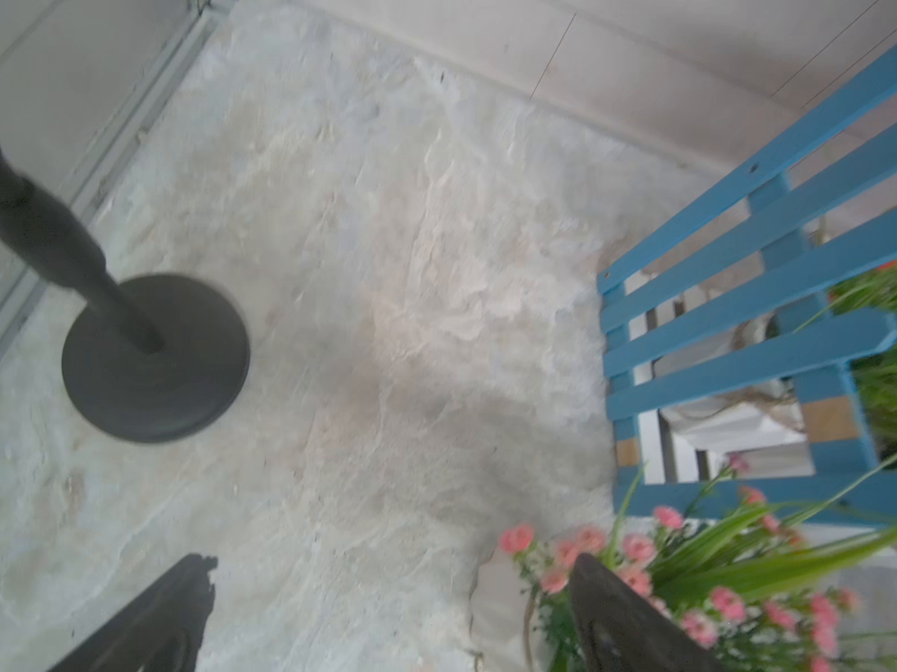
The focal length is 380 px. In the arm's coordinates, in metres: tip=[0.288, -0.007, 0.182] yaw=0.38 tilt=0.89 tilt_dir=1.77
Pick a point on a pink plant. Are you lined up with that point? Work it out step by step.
Pink plant: at (699, 626)
Where the gripper would land, going straight down: (340, 531)
Error right in the image ≈ 0.119 m
Error up in the image ≈ -0.026 m
Image right, in the arm's axes = (cos(yaw), sin(yaw)) = (cos(0.38), sin(0.38)) = (0.929, 0.371)
Image up, in the arm's axes = (-sin(yaw), cos(yaw)) = (-0.371, 0.929)
Move = error right × image right + error up × image up = 0.119 × (0.929, 0.371) + (-0.026) × (-0.371, 0.929) = (0.120, 0.020) m
New position = tip + move = (0.288, -0.007) + (0.120, 0.020) = (0.408, 0.013) m
Distance to move = √(0.120² + 0.020²) = 0.122 m
Lined up (within 0.02 m)? 0.122 ≥ 0.02, so no
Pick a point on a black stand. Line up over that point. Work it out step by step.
Black stand: at (157, 341)
Where the gripper would land, going straight down: (340, 531)
Error right in the image ≈ -0.125 m
Error up in the image ≈ 0.108 m
Image right, in the arm's axes = (cos(yaw), sin(yaw)) = (cos(0.38), sin(0.38)) = (0.929, 0.371)
Image up, in the arm's axes = (-sin(yaw), cos(yaw)) = (-0.371, 0.929)
Move = error right × image right + error up × image up = -0.125 × (0.929, 0.371) + 0.108 × (-0.371, 0.929) = (-0.156, 0.054) m
New position = tip + move = (0.288, -0.007) + (-0.156, 0.054) = (0.132, 0.047) m
Distance to move = √((-0.156)² + 0.054²) = 0.165 m
Already lined up (within 0.02 m)? 0.165 ≥ 0.02, so no
